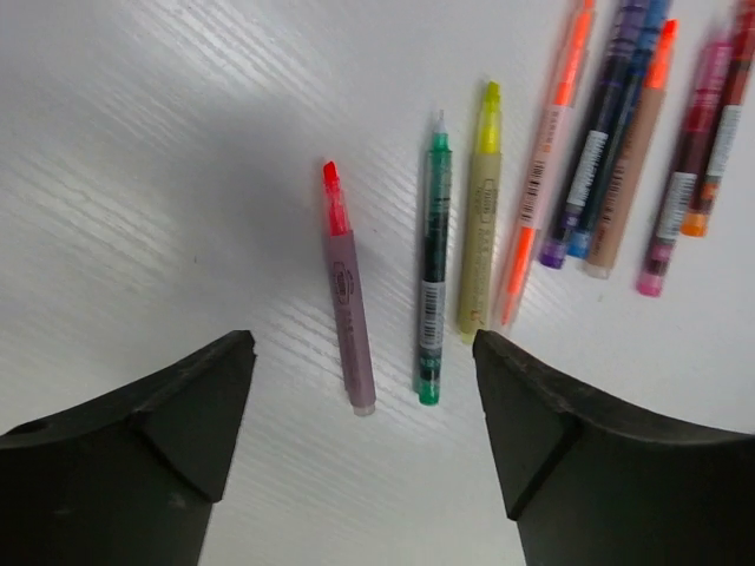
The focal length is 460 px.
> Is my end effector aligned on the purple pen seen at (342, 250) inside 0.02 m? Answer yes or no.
Yes
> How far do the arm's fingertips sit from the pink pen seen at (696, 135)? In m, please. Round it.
0.17 m
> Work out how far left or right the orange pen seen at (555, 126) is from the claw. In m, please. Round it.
0.07 m to the right
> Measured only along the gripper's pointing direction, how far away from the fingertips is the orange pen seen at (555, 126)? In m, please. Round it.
0.08 m
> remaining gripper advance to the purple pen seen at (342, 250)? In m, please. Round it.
0.04 m
